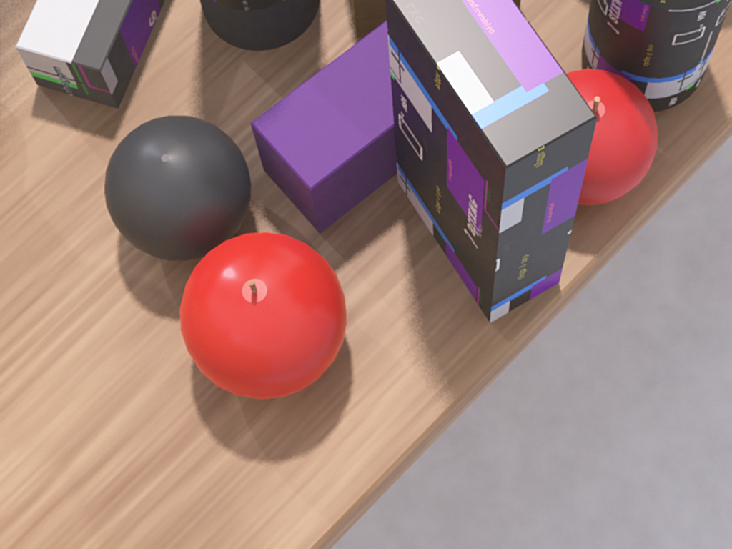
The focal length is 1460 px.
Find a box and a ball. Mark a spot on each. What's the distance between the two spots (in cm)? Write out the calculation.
Box: at (487, 143), depth: about 51.1 cm
Ball: at (177, 187), depth: about 63.3 cm
Gap in the image plane: about 12.5 cm
Depth gap = 63.3 - 51.1 = 12.2 cm
Distance = sqrt(gap in the image plane^2 + depth gap^2) = sqrt(12.5^2 + 12.2^2) = 17.5 cm
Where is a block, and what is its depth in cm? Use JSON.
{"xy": [333, 134], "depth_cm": 64.9}
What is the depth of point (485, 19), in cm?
52.6
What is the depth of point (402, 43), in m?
0.550
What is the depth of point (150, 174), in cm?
63.4
